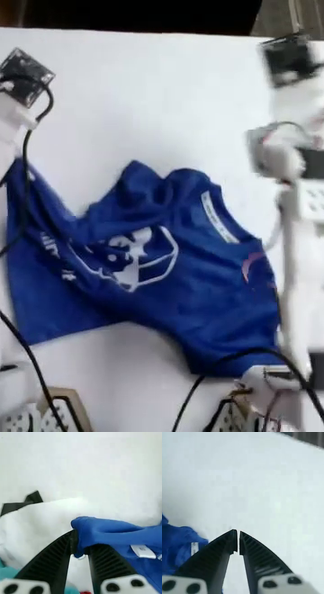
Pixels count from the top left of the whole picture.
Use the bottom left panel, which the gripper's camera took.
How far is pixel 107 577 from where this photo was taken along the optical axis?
8.2 centimetres

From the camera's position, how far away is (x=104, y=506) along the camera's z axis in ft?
0.814

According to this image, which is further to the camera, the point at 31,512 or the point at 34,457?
the point at 34,457

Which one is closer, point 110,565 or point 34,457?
point 110,565

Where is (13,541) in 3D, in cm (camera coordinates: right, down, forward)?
(-10.3, 4.3, 23.9)

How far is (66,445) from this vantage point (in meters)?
0.282

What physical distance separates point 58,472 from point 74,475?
35 millimetres

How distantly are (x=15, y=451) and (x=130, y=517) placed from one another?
0.902 ft

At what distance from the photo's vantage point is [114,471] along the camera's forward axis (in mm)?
243

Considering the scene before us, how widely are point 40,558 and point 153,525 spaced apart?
7.04 inches

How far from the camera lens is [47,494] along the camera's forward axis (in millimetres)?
295

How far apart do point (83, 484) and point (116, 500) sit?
6.6 cm

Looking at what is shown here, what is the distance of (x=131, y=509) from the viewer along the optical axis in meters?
0.231

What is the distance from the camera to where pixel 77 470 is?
271mm

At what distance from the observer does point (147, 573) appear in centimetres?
19.4

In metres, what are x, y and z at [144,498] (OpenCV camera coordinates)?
(0.095, -0.021, 0.224)

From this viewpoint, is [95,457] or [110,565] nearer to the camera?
[110,565]
